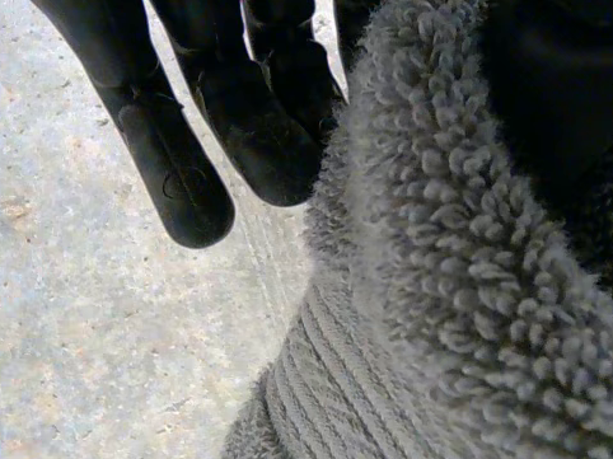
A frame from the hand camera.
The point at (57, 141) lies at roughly 60 centimetres from the camera.
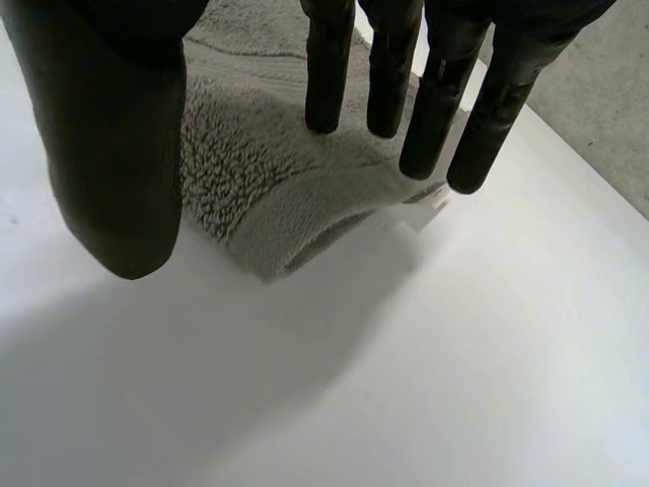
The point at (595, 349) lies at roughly 22 centimetres from the camera.
